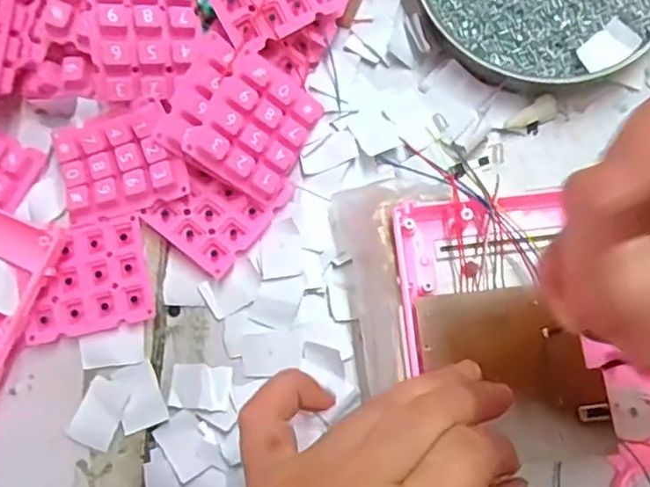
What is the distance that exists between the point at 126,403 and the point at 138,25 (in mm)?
171

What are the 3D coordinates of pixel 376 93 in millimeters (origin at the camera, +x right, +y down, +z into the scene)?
(26, -78, 329)

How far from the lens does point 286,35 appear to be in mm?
311

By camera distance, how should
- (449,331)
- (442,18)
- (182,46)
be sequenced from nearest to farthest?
(449,331) < (182,46) < (442,18)

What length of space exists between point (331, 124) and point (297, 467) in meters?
0.177

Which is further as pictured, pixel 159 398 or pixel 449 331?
pixel 159 398

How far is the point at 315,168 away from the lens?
32.2cm

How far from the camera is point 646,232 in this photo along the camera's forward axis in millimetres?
120

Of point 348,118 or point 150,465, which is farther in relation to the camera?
point 348,118

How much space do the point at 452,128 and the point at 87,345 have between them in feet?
0.666

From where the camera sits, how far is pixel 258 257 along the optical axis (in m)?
0.309

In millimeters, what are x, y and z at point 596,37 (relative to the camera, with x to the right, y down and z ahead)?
(139, -105, 317)

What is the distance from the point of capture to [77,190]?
11.96 inches

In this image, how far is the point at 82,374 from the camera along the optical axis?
30.2 centimetres

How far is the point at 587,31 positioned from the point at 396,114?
0.357 feet

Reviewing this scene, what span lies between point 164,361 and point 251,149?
0.356 feet

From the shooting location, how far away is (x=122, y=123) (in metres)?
0.300

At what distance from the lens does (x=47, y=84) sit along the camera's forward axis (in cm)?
31.2

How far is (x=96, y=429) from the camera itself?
0.965 ft

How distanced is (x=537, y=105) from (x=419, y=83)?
61mm

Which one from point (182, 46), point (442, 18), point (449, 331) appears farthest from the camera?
point (442, 18)

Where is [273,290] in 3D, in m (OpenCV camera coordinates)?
(-0.024, 0.022, 0.306)
